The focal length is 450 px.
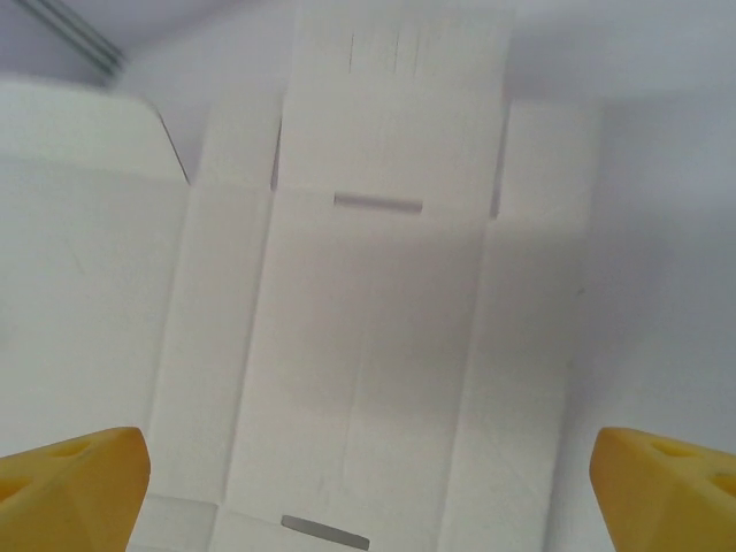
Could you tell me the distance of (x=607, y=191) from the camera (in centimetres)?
22.3

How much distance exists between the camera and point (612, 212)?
21.7cm

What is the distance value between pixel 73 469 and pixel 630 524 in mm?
98

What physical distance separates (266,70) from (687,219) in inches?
15.67

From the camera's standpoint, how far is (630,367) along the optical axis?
18.8 cm

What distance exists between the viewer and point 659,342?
18.6 cm

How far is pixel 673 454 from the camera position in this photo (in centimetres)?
7.8

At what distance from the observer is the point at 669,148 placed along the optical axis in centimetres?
21.5

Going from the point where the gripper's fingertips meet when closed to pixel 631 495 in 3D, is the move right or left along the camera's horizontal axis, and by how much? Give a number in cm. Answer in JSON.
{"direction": "right", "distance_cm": 4.7}

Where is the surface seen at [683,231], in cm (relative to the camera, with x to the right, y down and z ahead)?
(13.9, -1.9, 19.7)

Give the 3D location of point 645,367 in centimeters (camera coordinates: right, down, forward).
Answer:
(11.4, 3.8, 18.5)

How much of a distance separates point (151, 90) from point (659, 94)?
594 mm

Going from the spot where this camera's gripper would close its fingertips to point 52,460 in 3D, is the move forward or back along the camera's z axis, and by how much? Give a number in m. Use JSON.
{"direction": "back", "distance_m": 0.019}

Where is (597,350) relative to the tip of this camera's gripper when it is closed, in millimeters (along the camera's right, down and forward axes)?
(99, -3, 103)

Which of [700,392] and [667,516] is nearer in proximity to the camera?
[667,516]

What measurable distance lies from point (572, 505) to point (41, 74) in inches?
32.23

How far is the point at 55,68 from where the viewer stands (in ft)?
2.140

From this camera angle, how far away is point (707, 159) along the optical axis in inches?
8.04

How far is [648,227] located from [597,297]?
1.59 inches

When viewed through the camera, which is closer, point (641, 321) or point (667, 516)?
point (667, 516)

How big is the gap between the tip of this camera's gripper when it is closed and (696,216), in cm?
18.8

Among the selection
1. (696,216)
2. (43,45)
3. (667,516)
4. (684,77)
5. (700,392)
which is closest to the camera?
(667,516)

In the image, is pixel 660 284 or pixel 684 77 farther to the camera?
pixel 684 77

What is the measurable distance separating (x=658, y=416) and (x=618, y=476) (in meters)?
0.113

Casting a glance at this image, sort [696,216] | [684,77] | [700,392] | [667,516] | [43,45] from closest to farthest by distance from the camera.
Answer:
[667,516] → [700,392] → [696,216] → [684,77] → [43,45]

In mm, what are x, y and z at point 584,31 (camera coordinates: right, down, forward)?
(130, -147, 269)

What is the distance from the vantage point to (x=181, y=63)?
57.6 centimetres
